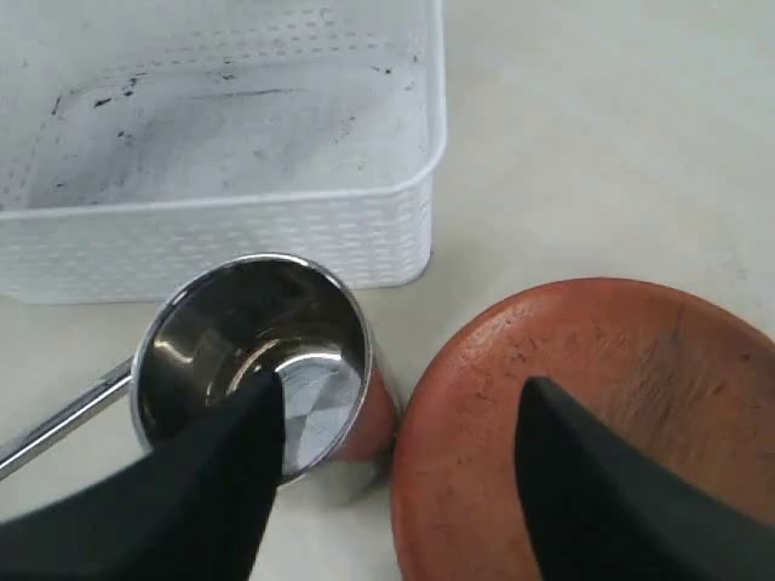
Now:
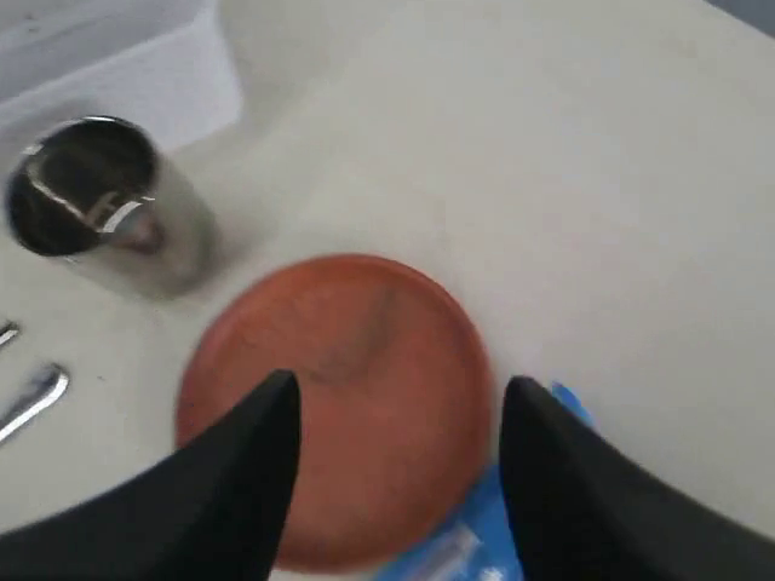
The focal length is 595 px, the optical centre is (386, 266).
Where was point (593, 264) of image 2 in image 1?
out of view
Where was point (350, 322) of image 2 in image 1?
[618, 371]
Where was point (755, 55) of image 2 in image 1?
out of view
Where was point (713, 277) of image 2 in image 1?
out of view
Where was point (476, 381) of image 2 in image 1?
out of view
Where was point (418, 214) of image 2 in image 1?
[693, 235]
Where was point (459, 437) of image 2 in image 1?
out of view
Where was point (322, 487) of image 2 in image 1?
out of view
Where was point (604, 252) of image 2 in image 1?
out of view
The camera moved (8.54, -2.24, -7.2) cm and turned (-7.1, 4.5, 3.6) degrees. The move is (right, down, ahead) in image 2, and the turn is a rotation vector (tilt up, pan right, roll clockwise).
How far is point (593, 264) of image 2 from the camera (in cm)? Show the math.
In image 1: out of view, so can't triangulate
Depth ≈ 30.4 cm
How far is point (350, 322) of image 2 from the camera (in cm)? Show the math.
In image 1: (618, 371)
Lens distortion: small
Corrected for the turn = (618, 371) rotated by (7.1, -4.5, -3.6) degrees = (567, 282)
Disparity in x = 567 − 350 = 217 px
Pixels from centre = 567 − 386 = 181 px
Depth = (focal length × move right − pixels from centre × move ahead) / disparity = (595 × 8.54 − 181 × (-7.2)) / 217 = (5081.3 − (-1303.2)) / 217 = 6384.5 / 217 = 29.4 cm
